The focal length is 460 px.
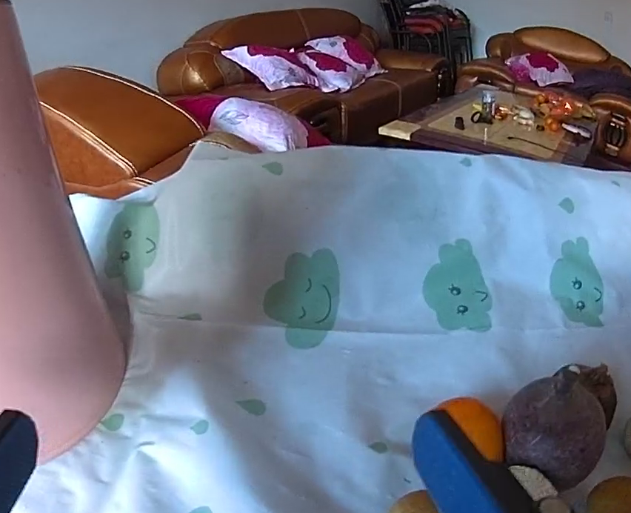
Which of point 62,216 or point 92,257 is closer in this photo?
point 62,216

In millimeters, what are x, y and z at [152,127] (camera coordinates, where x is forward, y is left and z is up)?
(1019, 385, 320)

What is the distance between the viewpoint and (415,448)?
0.109 metres

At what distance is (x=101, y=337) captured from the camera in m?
0.213

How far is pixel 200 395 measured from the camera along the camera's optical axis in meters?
0.200

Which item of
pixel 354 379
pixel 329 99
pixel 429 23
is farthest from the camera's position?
pixel 429 23

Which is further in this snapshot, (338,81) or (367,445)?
(338,81)

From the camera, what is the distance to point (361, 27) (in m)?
3.431

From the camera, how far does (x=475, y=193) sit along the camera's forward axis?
0.299 meters

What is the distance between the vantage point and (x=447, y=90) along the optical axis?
3458mm

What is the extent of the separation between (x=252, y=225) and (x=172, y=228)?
0.169 ft

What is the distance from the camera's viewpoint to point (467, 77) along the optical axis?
324.6 centimetres

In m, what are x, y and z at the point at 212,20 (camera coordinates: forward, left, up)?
(2.588, 0.595, 1.532)

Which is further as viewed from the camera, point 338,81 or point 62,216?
point 338,81

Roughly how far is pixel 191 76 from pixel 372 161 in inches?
88.45

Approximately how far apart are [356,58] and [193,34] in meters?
1.085

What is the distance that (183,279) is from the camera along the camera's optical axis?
0.275 meters

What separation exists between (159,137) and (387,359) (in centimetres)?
93.9

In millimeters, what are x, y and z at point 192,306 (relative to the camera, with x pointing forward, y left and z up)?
(268, 74, -30)

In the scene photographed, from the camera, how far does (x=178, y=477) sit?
17.0 centimetres

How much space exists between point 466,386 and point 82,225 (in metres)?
0.275

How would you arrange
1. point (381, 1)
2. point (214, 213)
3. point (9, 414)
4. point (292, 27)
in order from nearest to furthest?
point (9, 414) < point (214, 213) < point (292, 27) < point (381, 1)

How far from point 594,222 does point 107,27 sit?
2484mm
